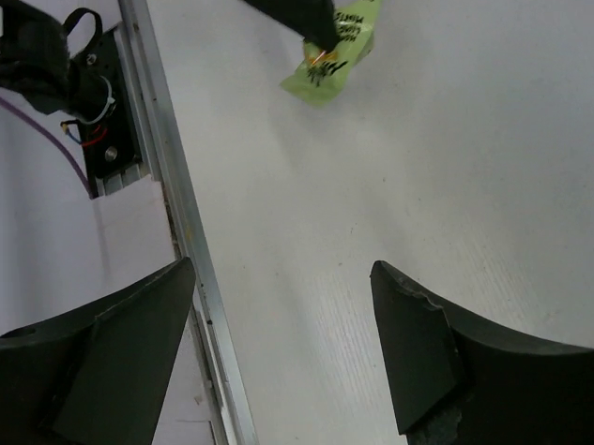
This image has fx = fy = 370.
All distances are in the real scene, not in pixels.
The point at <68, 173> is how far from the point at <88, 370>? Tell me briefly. Roughly 529 millimeters in a straight line.
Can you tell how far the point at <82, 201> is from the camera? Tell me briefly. About 494 millimeters from the camera.
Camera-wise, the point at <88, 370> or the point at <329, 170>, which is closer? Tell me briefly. I'd say the point at <88, 370>.
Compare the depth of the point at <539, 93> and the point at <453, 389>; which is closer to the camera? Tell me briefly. The point at <453, 389>, it seems.
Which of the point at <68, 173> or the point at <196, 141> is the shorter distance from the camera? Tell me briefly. The point at <196, 141> is closer to the camera.
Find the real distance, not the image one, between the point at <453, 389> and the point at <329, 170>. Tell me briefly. About 308 millimeters, straight-line.
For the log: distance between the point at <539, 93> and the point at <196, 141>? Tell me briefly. They're about 347 millimeters apart.
